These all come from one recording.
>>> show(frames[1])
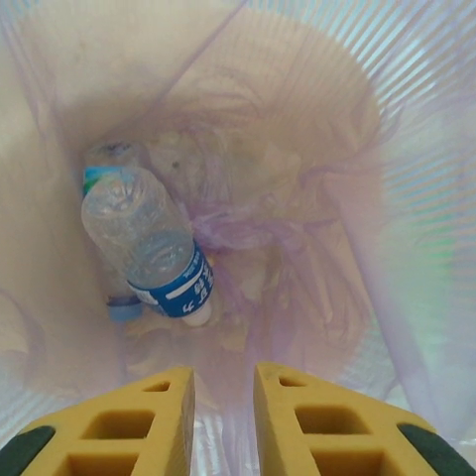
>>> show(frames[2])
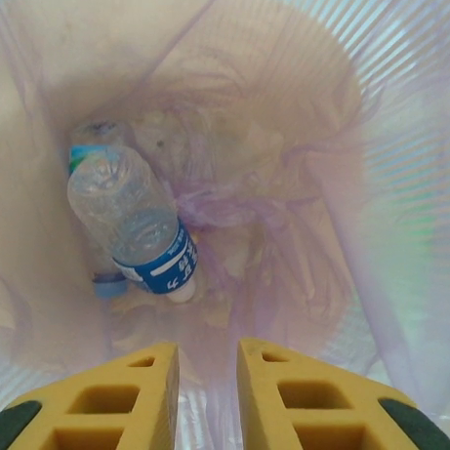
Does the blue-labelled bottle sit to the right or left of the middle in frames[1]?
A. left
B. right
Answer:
A
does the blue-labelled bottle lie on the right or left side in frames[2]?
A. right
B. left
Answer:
B
